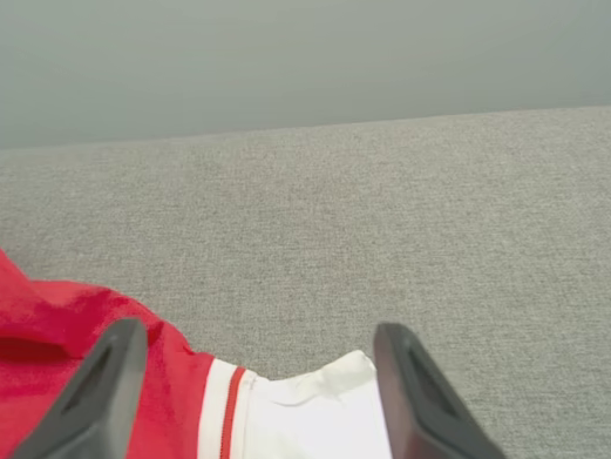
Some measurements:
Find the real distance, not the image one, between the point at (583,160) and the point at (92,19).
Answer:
0.460 meters.
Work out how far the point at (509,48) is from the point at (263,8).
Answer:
0.242 meters.
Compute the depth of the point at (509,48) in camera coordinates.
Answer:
0.599 meters.
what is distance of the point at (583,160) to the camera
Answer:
0.366 meters.
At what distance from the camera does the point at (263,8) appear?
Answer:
0.569 meters.
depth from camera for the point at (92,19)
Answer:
0.570 meters.
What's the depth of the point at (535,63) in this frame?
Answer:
0.609 meters.
